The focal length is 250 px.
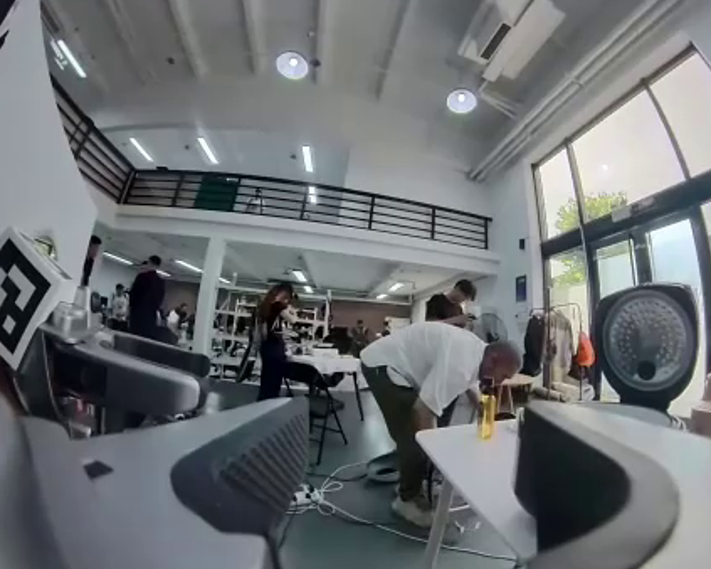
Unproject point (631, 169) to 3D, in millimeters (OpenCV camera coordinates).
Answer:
(3471, -1543, 1882)

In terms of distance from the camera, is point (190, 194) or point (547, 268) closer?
point (547, 268)

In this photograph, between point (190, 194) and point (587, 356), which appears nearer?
point (587, 356)

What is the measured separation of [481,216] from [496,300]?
185.3 cm

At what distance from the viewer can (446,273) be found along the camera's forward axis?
5189 mm

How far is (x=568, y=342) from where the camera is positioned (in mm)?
2633

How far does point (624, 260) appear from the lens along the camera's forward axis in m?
2.061

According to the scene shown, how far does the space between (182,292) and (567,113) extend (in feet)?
30.797

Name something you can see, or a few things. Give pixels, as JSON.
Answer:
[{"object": "lid", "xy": [649, 345]}]

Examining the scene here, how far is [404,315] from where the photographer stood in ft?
23.823

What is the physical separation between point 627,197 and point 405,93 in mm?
4449

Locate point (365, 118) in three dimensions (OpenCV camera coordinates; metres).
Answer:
(0.091, -3.533, 4.874)

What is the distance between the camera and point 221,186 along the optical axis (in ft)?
15.350

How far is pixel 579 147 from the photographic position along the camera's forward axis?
277.1 cm

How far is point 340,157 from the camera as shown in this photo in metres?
5.391

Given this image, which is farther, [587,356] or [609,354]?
[587,356]

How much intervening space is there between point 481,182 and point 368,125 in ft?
9.255

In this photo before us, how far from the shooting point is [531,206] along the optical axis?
3728 millimetres
